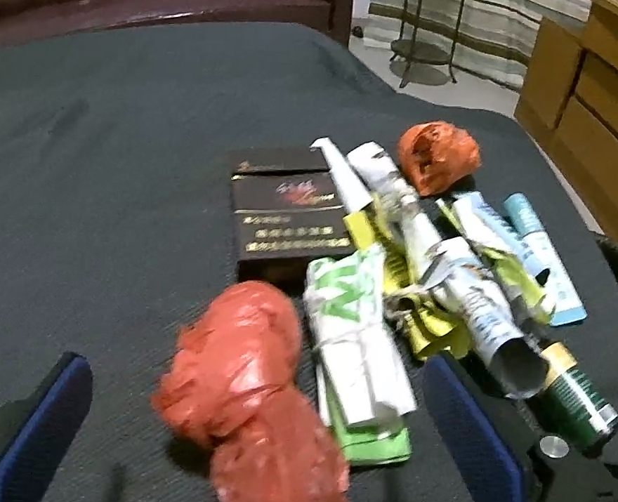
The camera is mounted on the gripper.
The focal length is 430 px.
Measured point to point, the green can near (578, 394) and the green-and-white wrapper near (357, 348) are 8.4 cm apart.
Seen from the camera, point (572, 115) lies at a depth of 130.4 cm.
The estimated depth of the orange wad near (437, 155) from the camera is 22.1 cm.
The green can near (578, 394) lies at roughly 12.6 cm from the camera.
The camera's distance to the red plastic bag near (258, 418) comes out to 10.2 cm.
